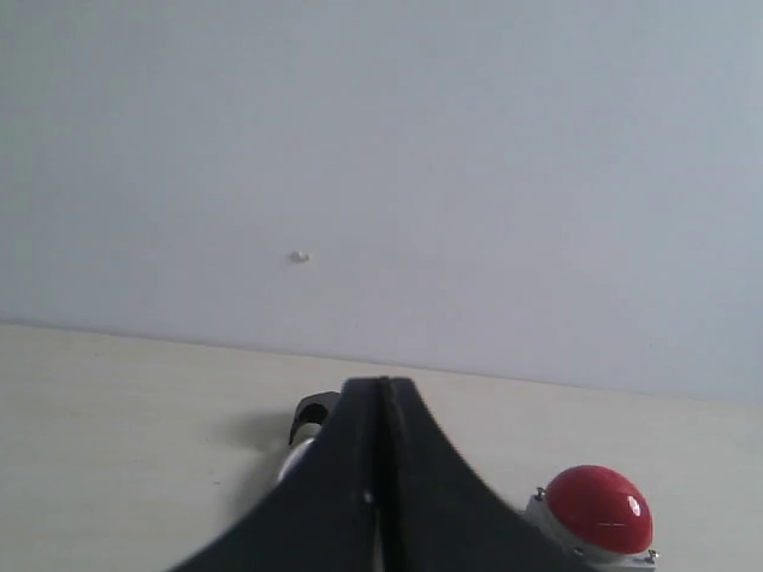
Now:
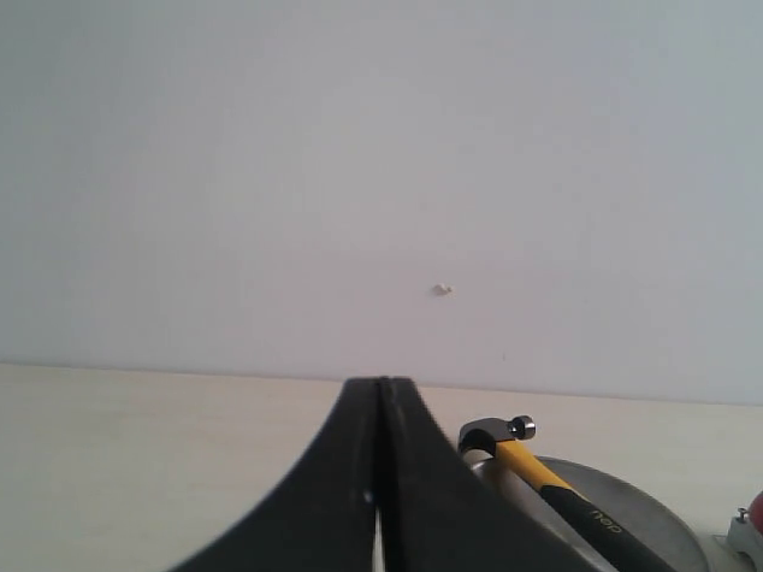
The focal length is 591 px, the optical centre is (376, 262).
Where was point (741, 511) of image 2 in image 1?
[540, 489]
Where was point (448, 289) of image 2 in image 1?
[305, 257]
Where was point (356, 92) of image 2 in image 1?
[226, 35]
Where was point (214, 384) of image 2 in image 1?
[32, 337]
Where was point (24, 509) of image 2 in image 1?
out of view
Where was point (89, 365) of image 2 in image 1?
out of view
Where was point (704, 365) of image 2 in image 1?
[529, 346]
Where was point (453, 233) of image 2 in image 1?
[315, 201]
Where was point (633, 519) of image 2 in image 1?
hidden
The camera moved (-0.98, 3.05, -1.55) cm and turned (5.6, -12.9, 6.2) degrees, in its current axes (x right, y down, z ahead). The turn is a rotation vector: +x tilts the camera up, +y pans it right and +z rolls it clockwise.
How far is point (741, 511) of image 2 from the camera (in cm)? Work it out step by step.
Match in image 1: (540, 489)
Lens distortion: small
Without the rotation = (540, 489) rotated by (-5.6, 12.9, -6.2) degrees = (739, 556)
Shift in y = 556 − 511 = 45 px
Pixels from centre = 556 − 262 = 294 px
Depth = (focal length × move down − pixels from centre × move ahead) / shift = (591 × 3.05 − 294 × (-1.55)) / 45 = (1802.55 − (-455.7)) / 45 = 2258.25 / 45 = 50.2 cm
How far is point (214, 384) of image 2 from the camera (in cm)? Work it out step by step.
Match in image 1: (32, 337)
Lens distortion: small
Without the rotation = (32, 337) rotated by (-5.6, 12.9, -6.2) degrees = (199, 414)
Shift in y = 414 − 384 = 30 px
Pixels from centre = 414 − 262 = 152 px
Depth = (focal length × move down − pixels from centre × move ahead) / shift = (591 × 3.05 − 152 × (-1.55)) / 30 = (1802.55 − (-235.6)) / 30 = 2038.15 / 30 = 67.9 cm
